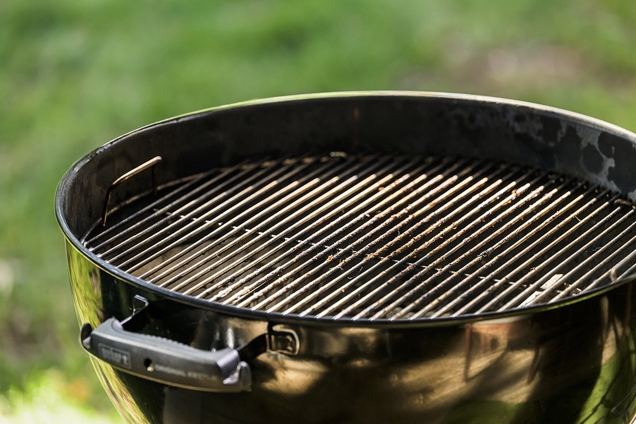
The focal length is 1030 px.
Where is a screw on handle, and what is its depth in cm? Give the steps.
Position in the image: (166, 360)
Edge pixels: (80, 337), (250, 381)
Apparent size = √((250 − 80)² + (381 − 337)²) = 176 px
True size ≈ 15.5 cm
Depth = focal length × true size ÷ apparent size = 1030 × 15.5 ÷ 176 = 90.7 cm
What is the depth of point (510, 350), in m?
0.912
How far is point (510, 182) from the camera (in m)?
1.324
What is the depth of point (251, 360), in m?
0.921
